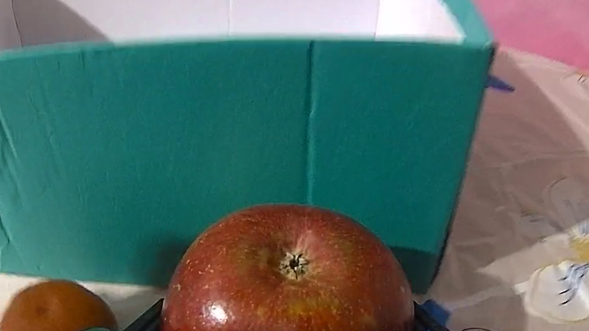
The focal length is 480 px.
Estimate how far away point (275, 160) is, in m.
0.148
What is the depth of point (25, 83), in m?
0.129
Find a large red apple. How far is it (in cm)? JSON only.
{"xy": [287, 315], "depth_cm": 9.4}
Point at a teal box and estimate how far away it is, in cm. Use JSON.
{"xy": [66, 113], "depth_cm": 13.6}
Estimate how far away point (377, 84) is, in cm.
13.0
